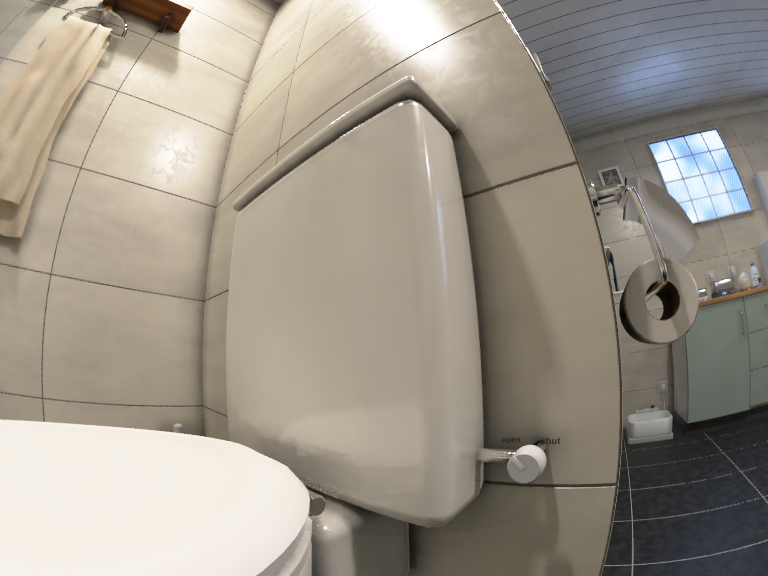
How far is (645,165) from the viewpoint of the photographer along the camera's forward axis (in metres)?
1.907

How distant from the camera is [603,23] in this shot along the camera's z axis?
1.130 metres

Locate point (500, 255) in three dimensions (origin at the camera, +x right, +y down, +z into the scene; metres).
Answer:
(0.114, -0.032, 0.294)

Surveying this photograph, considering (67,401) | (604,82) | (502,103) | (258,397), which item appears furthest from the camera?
(604,82)

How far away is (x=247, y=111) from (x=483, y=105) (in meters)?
0.910

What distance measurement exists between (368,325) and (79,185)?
893 millimetres

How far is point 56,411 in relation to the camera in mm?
410

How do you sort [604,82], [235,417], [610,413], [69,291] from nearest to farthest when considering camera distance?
[610,413], [235,417], [69,291], [604,82]

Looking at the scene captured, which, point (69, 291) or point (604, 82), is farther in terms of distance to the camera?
point (604, 82)

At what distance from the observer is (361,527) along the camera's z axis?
9.30 inches

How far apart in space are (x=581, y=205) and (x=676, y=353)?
2.362 m

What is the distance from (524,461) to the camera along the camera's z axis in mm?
191

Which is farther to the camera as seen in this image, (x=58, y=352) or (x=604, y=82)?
(x=604, y=82)

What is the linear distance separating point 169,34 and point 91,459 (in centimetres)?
136.7

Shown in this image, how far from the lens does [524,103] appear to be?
29.2 centimetres

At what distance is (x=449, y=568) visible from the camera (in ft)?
0.836

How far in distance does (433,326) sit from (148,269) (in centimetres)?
81.5

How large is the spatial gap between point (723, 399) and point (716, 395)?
6.8cm

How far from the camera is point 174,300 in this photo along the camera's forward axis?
0.734m

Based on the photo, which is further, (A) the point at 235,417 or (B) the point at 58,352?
(B) the point at 58,352

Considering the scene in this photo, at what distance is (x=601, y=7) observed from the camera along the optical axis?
102.1 centimetres

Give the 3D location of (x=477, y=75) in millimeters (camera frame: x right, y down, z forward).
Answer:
(123, -280, 337)

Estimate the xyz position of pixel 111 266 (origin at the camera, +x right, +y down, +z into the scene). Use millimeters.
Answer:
(-703, -55, 598)
